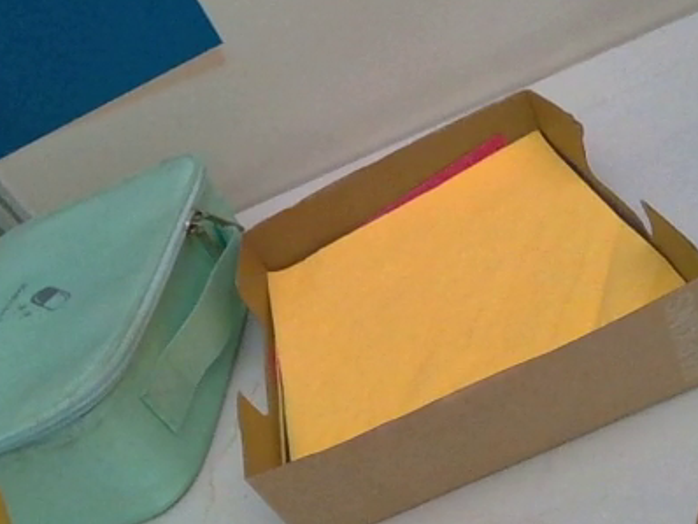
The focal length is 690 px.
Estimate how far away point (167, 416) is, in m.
0.37
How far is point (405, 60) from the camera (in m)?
0.58
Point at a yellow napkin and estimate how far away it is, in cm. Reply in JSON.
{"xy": [507, 262], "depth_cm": 37.3}
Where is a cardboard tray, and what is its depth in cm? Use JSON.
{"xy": [672, 346], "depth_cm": 26.9}
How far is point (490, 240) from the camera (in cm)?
39.2
